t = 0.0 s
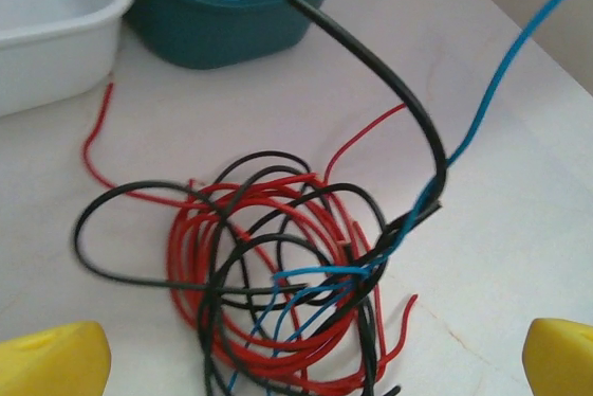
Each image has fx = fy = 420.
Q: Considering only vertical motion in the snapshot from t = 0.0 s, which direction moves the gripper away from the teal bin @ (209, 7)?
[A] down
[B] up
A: A
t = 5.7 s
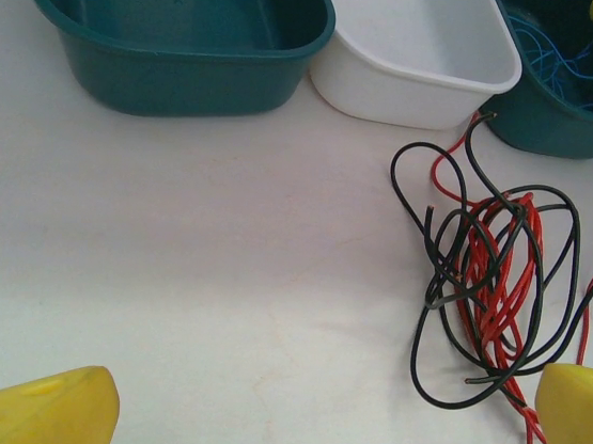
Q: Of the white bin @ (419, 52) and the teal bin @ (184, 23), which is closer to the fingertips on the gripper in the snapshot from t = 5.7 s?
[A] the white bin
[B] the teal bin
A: B
